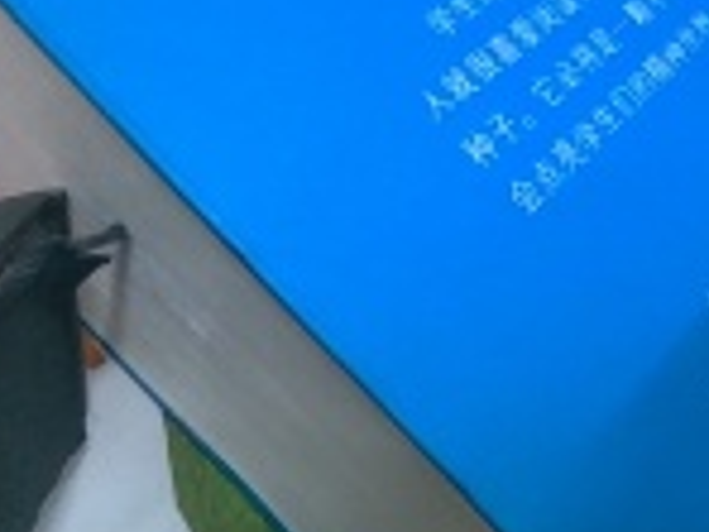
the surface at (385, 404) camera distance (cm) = 7.8
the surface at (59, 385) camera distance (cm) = 8.9
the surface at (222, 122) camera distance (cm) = 8.3
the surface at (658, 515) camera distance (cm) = 7.4
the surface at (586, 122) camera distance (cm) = 9.1
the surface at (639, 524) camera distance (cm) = 7.3
